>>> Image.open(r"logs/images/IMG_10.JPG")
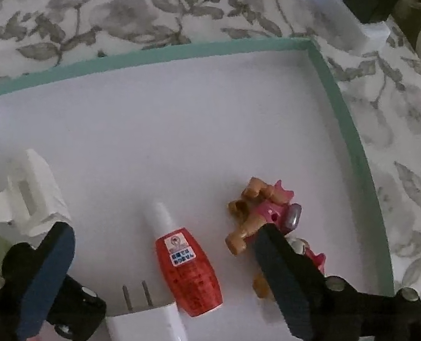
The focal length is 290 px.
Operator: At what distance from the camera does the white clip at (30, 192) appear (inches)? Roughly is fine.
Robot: 6
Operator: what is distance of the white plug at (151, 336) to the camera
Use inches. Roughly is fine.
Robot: 5
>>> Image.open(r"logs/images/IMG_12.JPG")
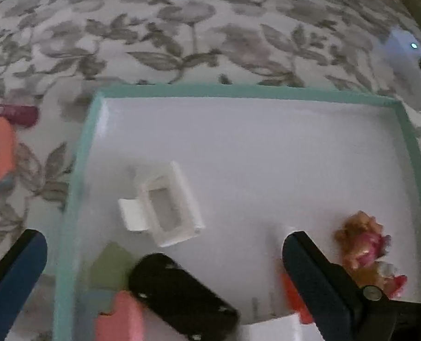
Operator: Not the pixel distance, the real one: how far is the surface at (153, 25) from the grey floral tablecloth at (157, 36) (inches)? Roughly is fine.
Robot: 1
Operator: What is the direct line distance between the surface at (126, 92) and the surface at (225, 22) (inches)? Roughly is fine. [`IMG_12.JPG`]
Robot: 6
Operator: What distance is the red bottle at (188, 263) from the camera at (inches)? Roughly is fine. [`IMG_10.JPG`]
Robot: 6
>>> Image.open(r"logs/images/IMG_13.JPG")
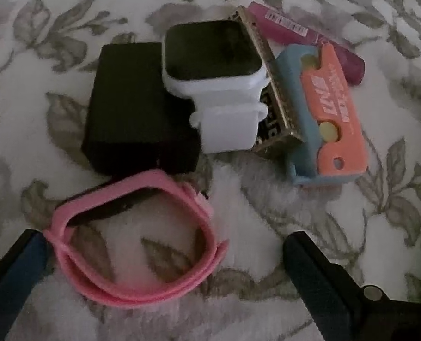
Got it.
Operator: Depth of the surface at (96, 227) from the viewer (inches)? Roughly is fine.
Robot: 4
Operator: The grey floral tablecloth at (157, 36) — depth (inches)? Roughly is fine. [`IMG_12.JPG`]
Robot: 11
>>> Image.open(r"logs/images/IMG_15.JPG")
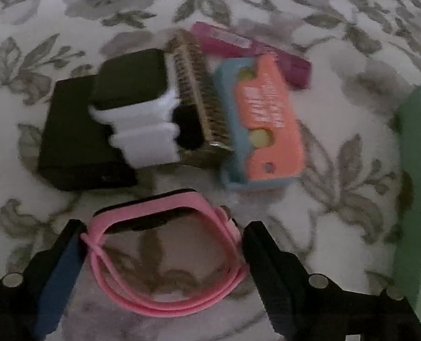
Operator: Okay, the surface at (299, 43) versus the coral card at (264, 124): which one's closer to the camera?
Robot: coral card at (264, 124)
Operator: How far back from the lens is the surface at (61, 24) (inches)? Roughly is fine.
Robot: 7
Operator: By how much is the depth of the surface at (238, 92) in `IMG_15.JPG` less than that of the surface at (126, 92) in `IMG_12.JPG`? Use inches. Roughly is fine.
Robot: 3
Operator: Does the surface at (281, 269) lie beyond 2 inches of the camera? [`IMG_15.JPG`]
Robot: yes
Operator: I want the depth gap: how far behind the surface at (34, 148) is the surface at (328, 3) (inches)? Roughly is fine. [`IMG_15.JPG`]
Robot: 3
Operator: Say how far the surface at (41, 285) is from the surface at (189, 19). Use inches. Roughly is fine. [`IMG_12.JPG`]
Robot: 12
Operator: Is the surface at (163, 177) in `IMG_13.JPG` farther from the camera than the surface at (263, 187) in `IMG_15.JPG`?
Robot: no
